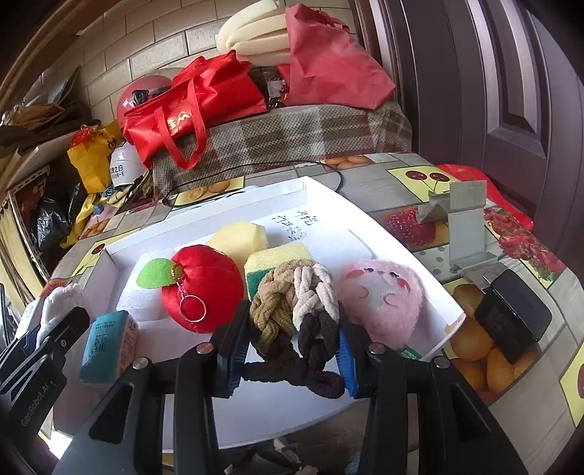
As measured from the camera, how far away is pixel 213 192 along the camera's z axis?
16.63 inches

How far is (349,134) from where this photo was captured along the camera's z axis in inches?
19.29

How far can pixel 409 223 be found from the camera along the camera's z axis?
24.7cm

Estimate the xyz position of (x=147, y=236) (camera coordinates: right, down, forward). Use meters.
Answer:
(-0.183, -0.014, 0.248)

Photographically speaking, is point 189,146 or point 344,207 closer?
point 344,207

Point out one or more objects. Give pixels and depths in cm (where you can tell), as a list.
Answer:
- braided rope (298, 311)
- white box (365, 216): 19.4 cm
- pink plush (381, 307): 11.6 cm
- teal pack (109, 346): 12.2 cm

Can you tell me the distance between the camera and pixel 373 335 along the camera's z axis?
0.109 meters

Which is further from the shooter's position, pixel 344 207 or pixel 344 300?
pixel 344 207

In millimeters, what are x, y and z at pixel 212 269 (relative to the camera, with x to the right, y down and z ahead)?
(-53, 15, 148)

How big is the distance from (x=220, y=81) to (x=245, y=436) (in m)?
0.629

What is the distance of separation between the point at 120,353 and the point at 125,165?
28.05 inches

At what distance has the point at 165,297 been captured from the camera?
0.481 feet

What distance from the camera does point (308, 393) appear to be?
0.394 feet

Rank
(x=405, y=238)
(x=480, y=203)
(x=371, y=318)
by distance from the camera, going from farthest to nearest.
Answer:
(x=405, y=238), (x=480, y=203), (x=371, y=318)

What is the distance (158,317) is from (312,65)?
582 millimetres

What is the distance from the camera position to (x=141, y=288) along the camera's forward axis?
185mm

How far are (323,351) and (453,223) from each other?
0.180 m

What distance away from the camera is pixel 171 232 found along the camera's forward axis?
25.8cm
